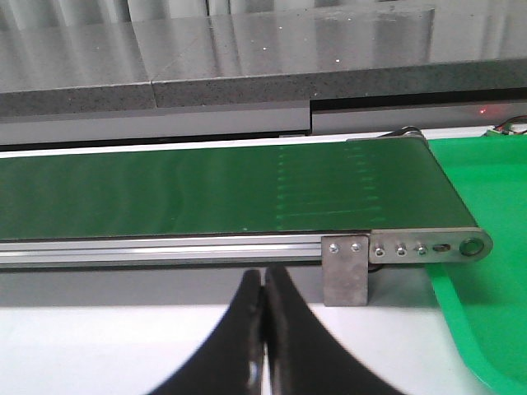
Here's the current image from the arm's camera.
Toward the green plastic tray at pixel column 482, row 295: must the metal bracket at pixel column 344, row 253 shift left or right in the frame? Right.
Would 29 cm of travel straight ahead put the fingertips short of the green plastic tray at pixel column 482, row 295? No.
